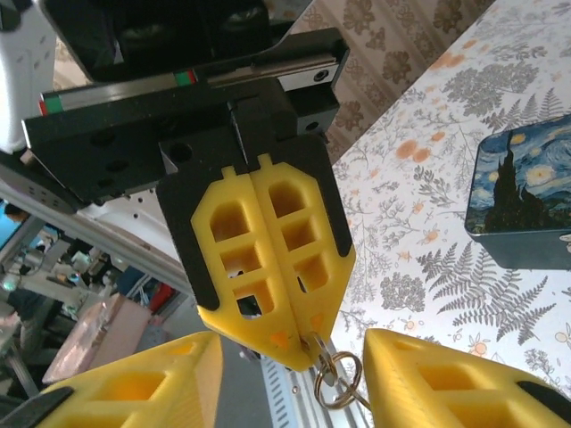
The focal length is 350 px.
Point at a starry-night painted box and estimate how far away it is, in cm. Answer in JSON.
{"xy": [518, 214], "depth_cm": 30.7}
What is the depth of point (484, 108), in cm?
51.4
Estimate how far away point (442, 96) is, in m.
0.597
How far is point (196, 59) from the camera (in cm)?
10.2
